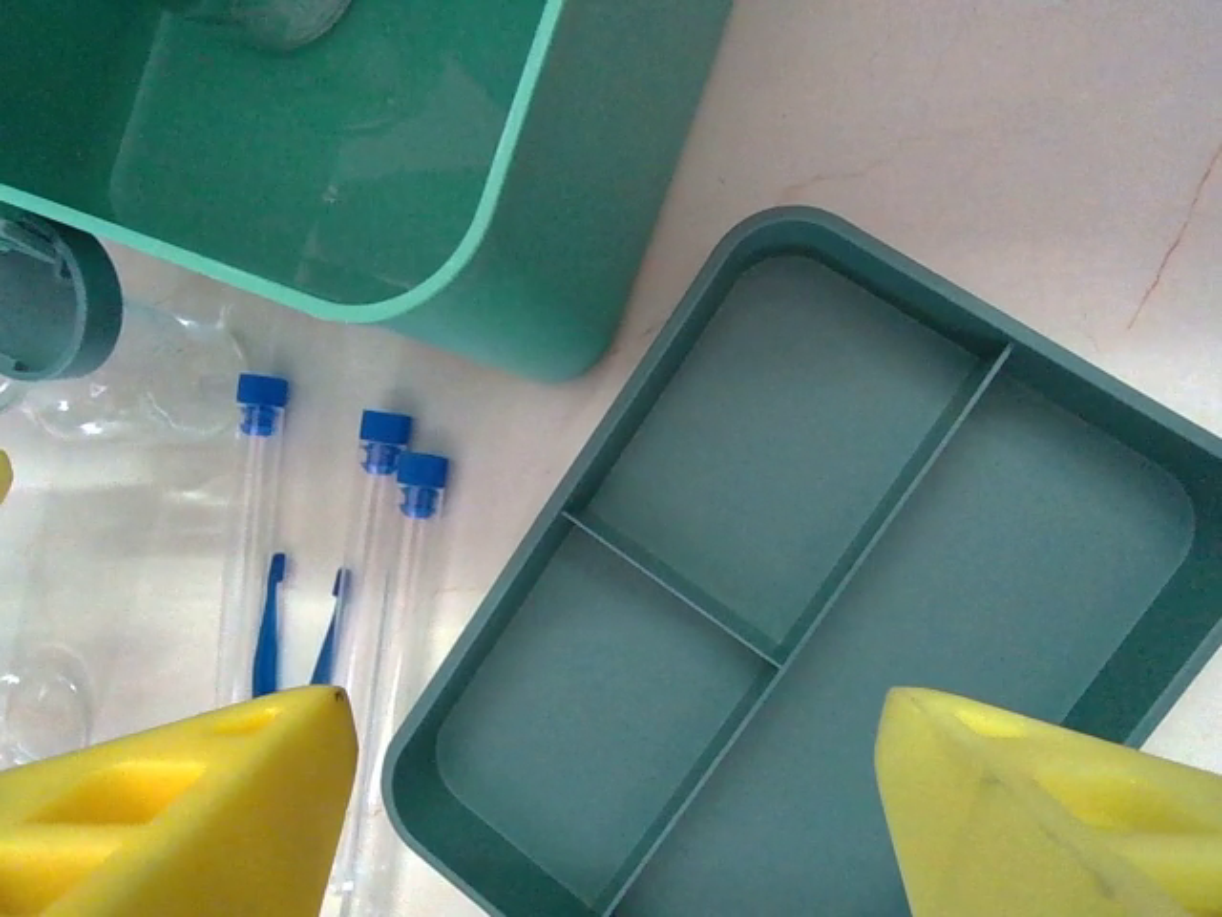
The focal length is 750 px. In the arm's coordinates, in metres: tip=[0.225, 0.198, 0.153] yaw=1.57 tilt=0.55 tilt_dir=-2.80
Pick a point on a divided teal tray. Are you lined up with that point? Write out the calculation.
Divided teal tray: at (823, 593)
Going straight down, the gripper lands at: (703, 596)
Error right in the image ≈ 0.035 m
Error up in the image ≈ 0.002 m
Image right, in the arm's axes = (cos(yaw), sin(yaw)) = (cos(1.57), sin(1.57)) = (0.001, 1.000)
Image up, in the arm's axes = (-sin(yaw), cos(yaw)) = (-1.000, 0.001)
Move = error right × image right + error up × image up = 0.035 × (0.001, 1.000) + 0.002 × (-1.000, 0.001) = (-0.002, 0.035) m
Target = tip + move = (0.225, 0.198) + (-0.002, 0.035) = (0.223, 0.233) m
Length of the move = √((-0.002)² + 0.035²) = 0.035 m
Lined up (within 0.02 m)? 0.035 ≥ 0.02, so no
